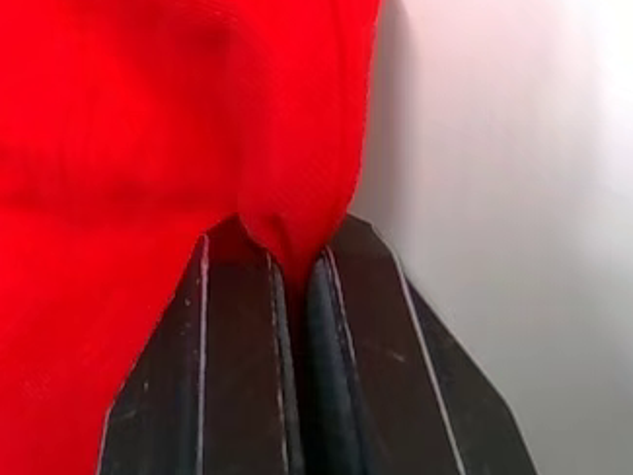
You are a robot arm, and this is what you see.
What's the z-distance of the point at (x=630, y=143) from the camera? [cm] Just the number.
9.3
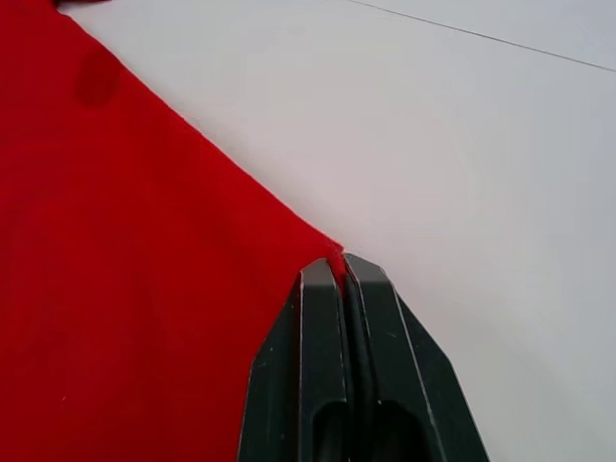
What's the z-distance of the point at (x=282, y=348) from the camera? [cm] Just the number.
6.4
